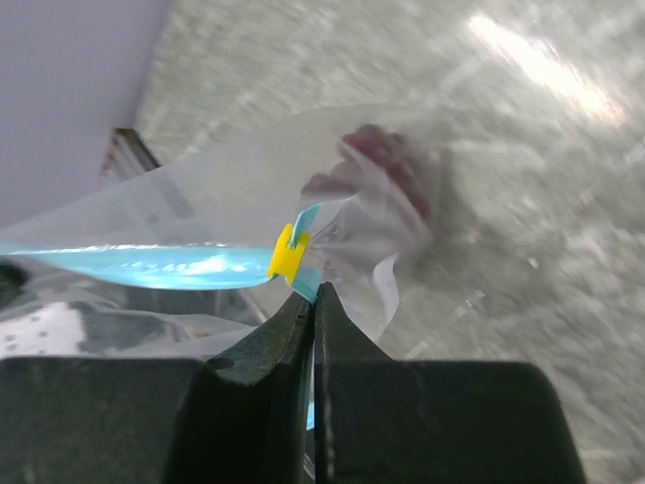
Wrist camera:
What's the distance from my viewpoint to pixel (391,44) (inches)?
12.9

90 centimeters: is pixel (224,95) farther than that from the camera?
no

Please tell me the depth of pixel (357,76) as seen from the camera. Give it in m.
0.350

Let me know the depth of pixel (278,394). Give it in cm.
5.3

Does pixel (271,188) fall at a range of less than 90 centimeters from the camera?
yes

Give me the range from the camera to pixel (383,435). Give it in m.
0.030

